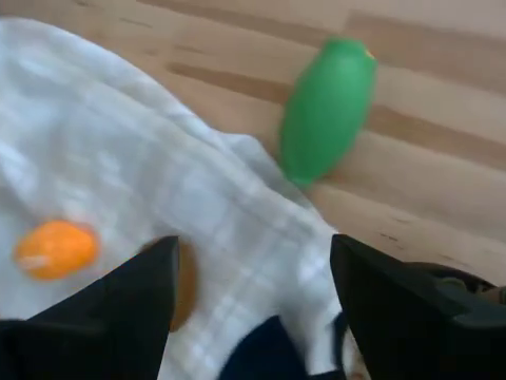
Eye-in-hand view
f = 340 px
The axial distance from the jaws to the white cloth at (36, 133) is 16.4 cm.
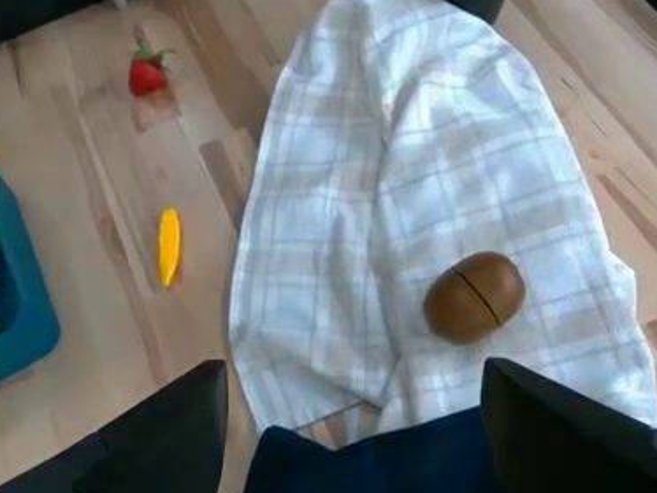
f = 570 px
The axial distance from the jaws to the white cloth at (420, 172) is 33.5 cm.
